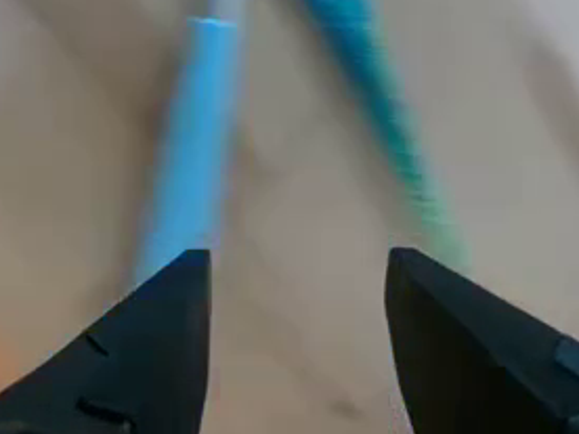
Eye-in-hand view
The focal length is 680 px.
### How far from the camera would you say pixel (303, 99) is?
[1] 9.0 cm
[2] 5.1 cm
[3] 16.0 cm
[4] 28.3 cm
3

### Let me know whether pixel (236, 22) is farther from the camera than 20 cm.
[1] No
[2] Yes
1

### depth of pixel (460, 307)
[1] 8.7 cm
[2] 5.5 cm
1

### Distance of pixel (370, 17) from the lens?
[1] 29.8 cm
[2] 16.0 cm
2

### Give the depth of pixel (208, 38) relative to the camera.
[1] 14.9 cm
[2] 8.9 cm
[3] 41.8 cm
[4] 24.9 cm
1

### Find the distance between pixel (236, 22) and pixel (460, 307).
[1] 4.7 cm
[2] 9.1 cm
2

